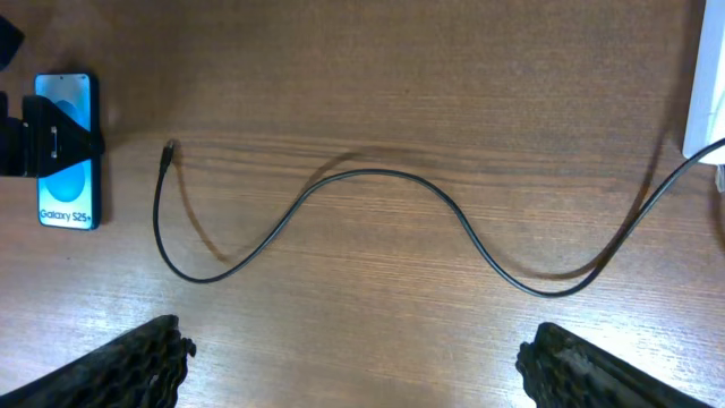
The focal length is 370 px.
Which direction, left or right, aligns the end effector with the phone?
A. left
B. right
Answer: A.
